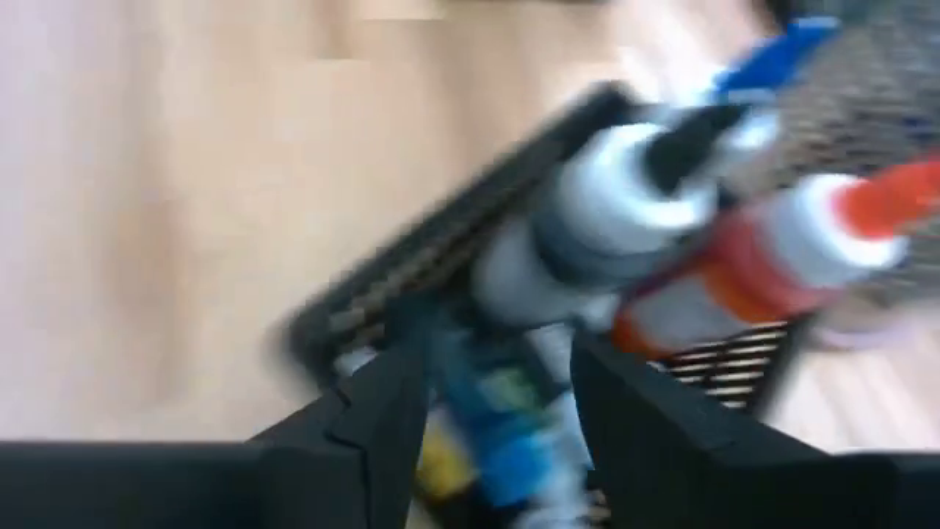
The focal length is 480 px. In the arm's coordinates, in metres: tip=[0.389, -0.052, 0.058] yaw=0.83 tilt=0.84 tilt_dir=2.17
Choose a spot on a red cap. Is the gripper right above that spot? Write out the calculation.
Red cap: at (892, 199)
Spot straight below the gripper: (478, 375)
Error right in the image ≈ 0.077 m
Error up in the image ≈ 0.030 m
Image right, in the arm's axes = (cos(yaw), sin(yaw)) = (cos(0.83), sin(0.83)) = (0.675, 0.738)
Image up, in the arm's axes = (-sin(yaw), cos(yaw)) = (-0.738, 0.675)
Move = error right × image right + error up × image up = 0.077 × (0.675, 0.738) + 0.030 × (-0.738, 0.675) = (0.030, 0.077) m
New position = tip + move = (0.389, -0.052) + (0.030, 0.077) = (0.419, 0.025) m
Distance to move = √(0.030² + 0.077²) = 0.083 m
Lined up (within 0.02 m)? 0.083 ≥ 0.02, so no
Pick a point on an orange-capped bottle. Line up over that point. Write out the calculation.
Orange-capped bottle: at (811, 240)
Spot straight below the gripper: (478, 375)
Error right in the image ≈ 0.070 m
Error up in the image ≈ 0.026 m
Image right, in the arm's axes = (cos(yaw), sin(yaw)) = (cos(0.83), sin(0.83)) = (0.675, 0.738)
Image up, in the arm's axes = (-sin(yaw), cos(yaw)) = (-0.738, 0.675)
Move = error right × image right + error up × image up = 0.070 × (0.675, 0.738) + 0.026 × (-0.738, 0.675) = (0.028, 0.069) m
New position = tip + move = (0.389, -0.052) + (0.028, 0.069) = (0.417, 0.017) m
Distance to move = √(0.028² + 0.069²) = 0.074 m
Lined up to begin with (within 0.02 m)? 0.074 ≥ 0.02, so no
